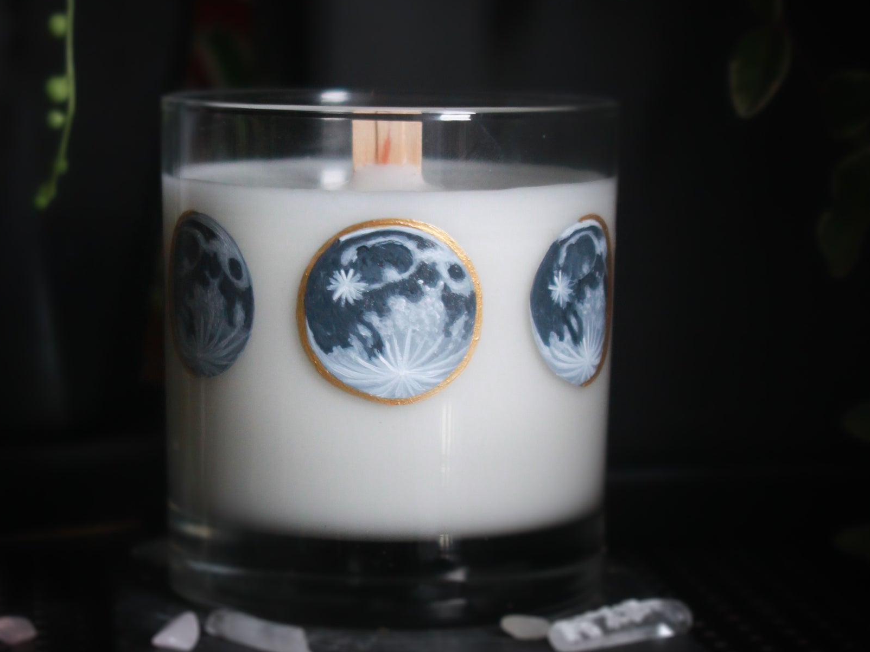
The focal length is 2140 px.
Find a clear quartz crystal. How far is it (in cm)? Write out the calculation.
Location: (620, 625)
Opposite edges: (548, 637), (690, 613)
Size in pixels = sqrt((690 - 548)**2 + (637 - 613)**2) = 144 px
Physical size ~ 2.6 cm
Depth = focal length * physical size / size in pixels = 2140 * 2.6 / 144 = 38.6 cm
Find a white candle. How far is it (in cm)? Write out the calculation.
Location: (370, 442)
Opposite edges: (169, 393), (605, 331)
Size in pixels = sqrt((605 - 169)**2 + (393 - 331)**2) = 440 px
Physical size ~ 8.1 cm
Depth = focal length * physical size / size in pixels = 2140 * 8.1 / 440 = 39.4 cm
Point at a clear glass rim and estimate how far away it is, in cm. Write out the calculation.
Location: (383, 103)
Opposite edges: (162, 100), (615, 107)
Size in pixels = sqrt((615 - 162)**2 + (107 - 100)**2) = 453 px
Physical size ~ 8.8 cm
Depth = focal length * physical size / size in pixels = 2140 * 8.8 / 453 = 41.6 cm
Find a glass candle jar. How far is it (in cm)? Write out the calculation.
Location: (388, 351)
Opposite edges: (383, 624), (388, 99)
Size in pixels = sqrt((388 - 383)**2 + (624 - 99)**2) = 525 px
Physical size ~ 9.7 cm
Depth = focal length * physical size / size in pixels = 2140 * 9.7 / 525 = 39.5 cm
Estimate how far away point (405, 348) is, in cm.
38.8
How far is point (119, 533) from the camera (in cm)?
48.1
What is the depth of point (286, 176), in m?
0.395
